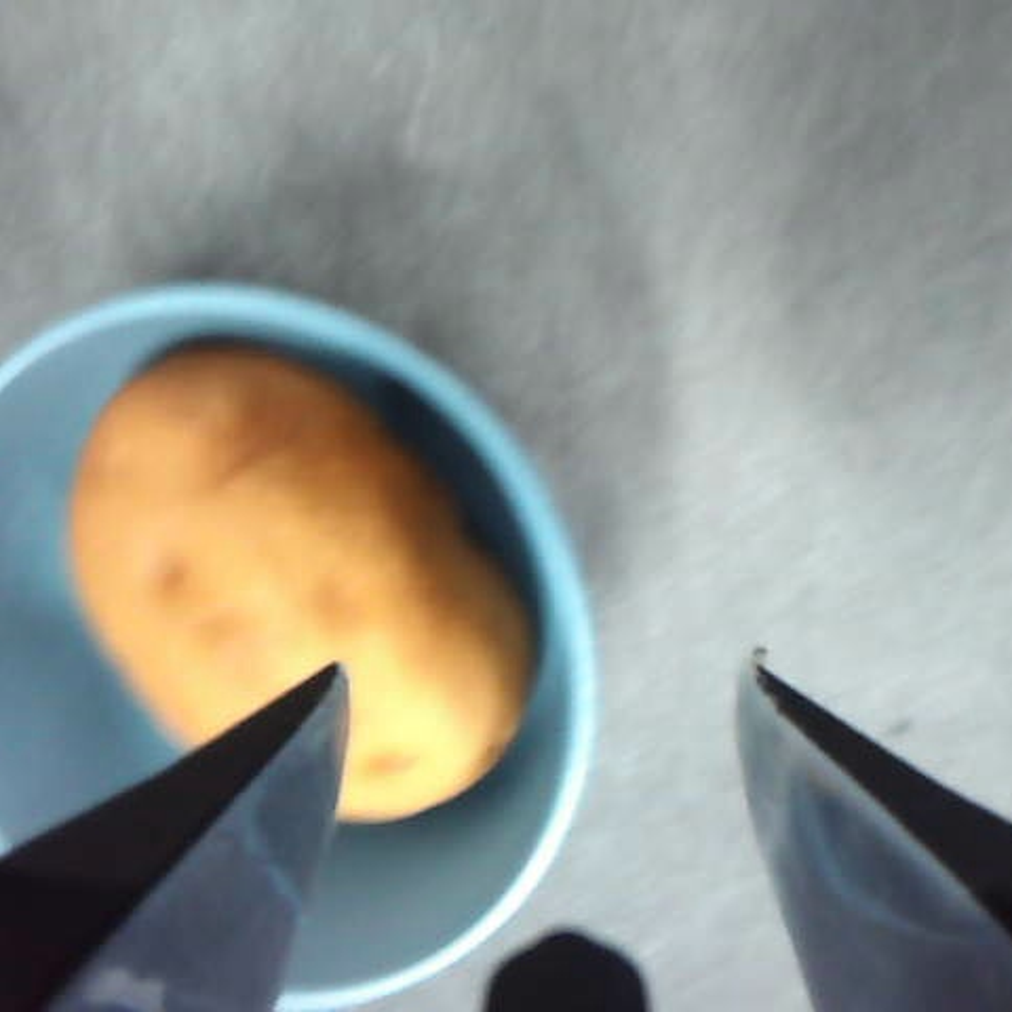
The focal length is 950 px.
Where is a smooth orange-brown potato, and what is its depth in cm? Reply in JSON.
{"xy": [264, 538], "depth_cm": 14.9}
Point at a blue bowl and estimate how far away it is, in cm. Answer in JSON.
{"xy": [28, 728], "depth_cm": 18.1}
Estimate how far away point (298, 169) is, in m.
0.197
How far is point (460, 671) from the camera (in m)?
0.161
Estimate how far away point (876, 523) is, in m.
0.190
